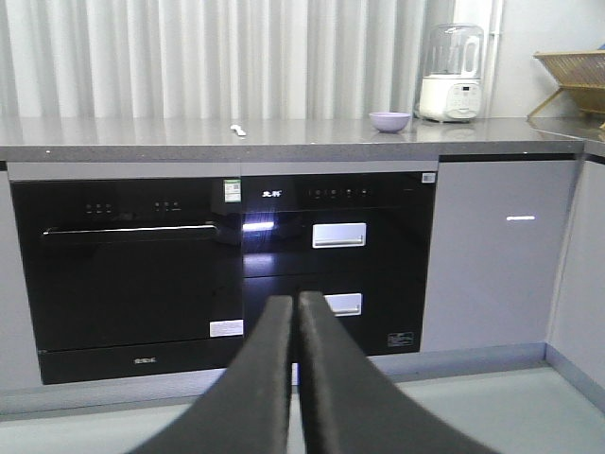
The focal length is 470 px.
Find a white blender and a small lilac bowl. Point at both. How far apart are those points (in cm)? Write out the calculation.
White blender: at (450, 94), depth ~ 174.2 cm
Small lilac bowl: at (388, 122), depth ~ 146.8 cm
Gap across the image ~ 32.3 cm
Depth gap = 174.2 - 146.8 = 27.4 cm
Straight-line distance = sqrt(gap across the image**2 + depth gap**2) = sqrt(32.3**2 + 27.4**2) = 42.4 cm
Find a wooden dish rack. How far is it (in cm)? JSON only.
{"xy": [579, 71], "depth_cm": 179.0}
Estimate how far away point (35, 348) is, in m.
1.32
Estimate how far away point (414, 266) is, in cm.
146.3
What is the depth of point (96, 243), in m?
1.26
